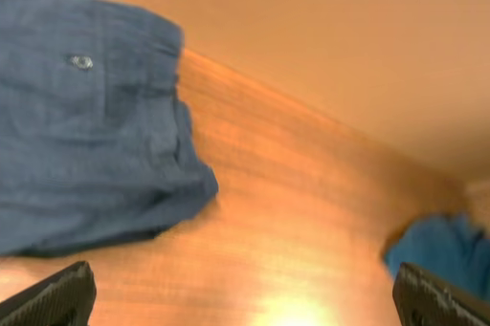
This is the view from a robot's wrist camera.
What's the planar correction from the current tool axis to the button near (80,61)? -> 6.6 inches left; 1.2 inches up
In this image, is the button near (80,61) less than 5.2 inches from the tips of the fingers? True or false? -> False
